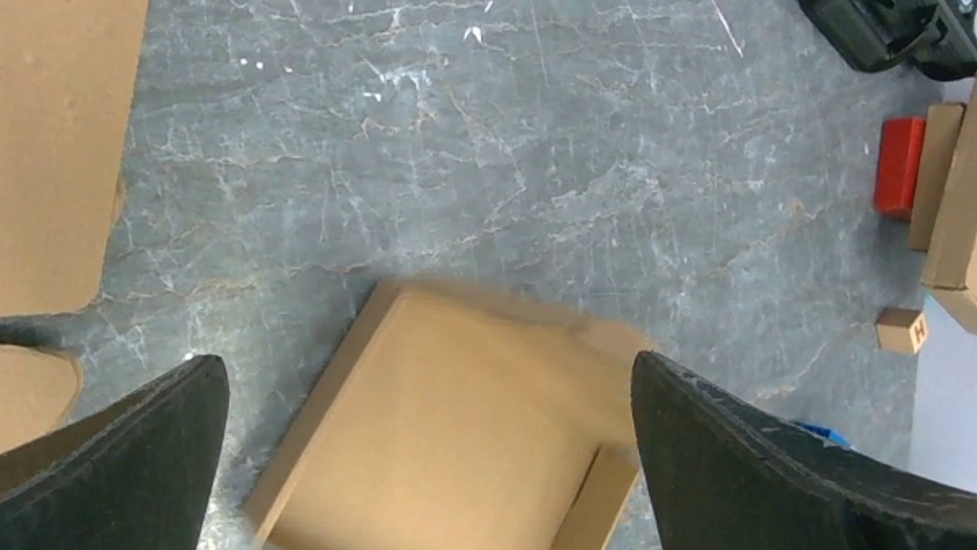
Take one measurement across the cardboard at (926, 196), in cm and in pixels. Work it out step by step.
Physical span ~ 13.0 cm
Opposite edges: (915, 250), (948, 102)
Span in the image = sqrt((948 - 915)**2 + (250 - 102)**2) = 152 px
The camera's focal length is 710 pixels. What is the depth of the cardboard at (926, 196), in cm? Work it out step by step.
Distance from the camera = focal length * physical span / span in the image = 710 * 13.0 / 152 = 60.7 cm
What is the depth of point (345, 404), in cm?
34.8
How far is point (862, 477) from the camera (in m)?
0.08
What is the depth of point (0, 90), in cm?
23.0
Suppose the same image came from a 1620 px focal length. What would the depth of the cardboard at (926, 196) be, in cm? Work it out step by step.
Distance from the camera = focal length * physical span / span in the image = 1620 * 13.0 / 152 = 138.6 cm
